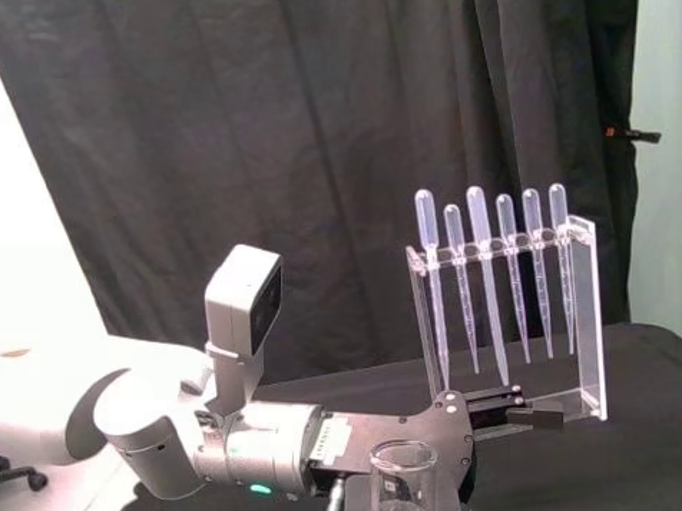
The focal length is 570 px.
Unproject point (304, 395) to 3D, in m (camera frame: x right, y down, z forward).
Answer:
(-0.045, 0.176, 0.700)

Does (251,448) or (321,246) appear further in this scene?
(321,246)

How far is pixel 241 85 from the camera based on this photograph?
121.3cm

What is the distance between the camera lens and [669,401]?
51.5 cm

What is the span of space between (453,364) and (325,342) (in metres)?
0.648

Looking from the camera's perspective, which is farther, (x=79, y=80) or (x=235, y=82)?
(x=79, y=80)

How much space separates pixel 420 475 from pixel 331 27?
110.2 centimetres

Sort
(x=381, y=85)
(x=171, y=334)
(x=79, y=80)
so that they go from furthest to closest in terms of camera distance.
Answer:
(x=171, y=334) → (x=79, y=80) → (x=381, y=85)

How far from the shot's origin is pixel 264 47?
1.176 meters

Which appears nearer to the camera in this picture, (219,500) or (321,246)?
(219,500)

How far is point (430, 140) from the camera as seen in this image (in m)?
1.086

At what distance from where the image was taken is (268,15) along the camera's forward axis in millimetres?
1157

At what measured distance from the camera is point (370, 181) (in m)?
1.182

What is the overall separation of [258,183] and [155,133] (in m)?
0.267

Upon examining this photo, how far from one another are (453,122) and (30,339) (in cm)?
188.0

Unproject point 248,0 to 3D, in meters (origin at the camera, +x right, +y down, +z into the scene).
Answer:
(-0.182, -0.506, 1.162)

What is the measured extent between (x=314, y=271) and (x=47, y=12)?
822 mm

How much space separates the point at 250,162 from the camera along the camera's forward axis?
4.112 feet

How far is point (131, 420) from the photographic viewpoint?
1.178 feet

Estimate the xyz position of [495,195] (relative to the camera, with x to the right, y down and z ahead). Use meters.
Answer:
(0.266, -0.103, 0.970)

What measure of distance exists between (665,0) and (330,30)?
642 millimetres

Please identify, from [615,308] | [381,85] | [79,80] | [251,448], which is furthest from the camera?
[79,80]

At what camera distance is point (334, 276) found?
1.265 m
